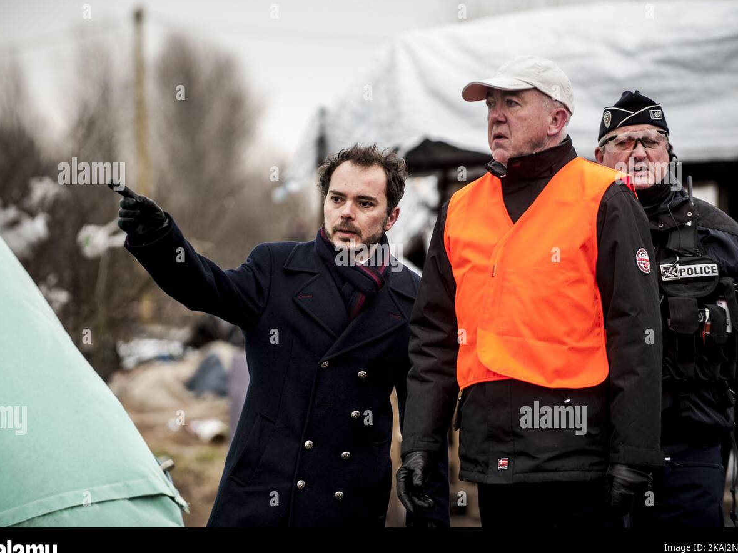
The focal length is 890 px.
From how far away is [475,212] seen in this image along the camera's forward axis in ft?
9.89

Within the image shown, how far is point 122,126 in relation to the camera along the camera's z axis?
13.8 meters

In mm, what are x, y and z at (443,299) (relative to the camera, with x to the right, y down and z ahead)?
(256, 79, 3042)

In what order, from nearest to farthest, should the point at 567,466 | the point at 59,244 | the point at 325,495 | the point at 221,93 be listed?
the point at 567,466, the point at 325,495, the point at 59,244, the point at 221,93

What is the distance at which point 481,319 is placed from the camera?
9.30 feet

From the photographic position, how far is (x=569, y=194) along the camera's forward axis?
2.86 m

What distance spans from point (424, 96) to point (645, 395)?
462 centimetres

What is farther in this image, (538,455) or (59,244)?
(59,244)

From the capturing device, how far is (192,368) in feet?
42.7

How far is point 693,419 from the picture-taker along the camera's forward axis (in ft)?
11.4

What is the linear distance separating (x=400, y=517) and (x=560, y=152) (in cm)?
402

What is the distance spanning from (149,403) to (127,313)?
3.65 metres

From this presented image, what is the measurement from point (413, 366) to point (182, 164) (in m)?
39.1

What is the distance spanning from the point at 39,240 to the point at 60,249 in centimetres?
32

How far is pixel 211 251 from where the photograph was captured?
11.5 meters

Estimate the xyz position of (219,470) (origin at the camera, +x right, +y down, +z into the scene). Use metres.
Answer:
(-1.47, 1.91, 8.69)

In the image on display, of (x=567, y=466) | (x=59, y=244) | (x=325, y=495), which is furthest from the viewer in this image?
(x=59, y=244)

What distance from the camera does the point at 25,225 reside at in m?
7.09

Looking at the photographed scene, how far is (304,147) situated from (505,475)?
5735 mm

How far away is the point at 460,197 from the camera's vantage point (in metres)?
3.14

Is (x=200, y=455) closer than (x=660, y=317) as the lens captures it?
No

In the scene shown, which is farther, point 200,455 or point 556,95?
point 200,455

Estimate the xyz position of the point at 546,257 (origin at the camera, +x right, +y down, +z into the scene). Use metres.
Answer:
(0.56, -0.06, 2.78)
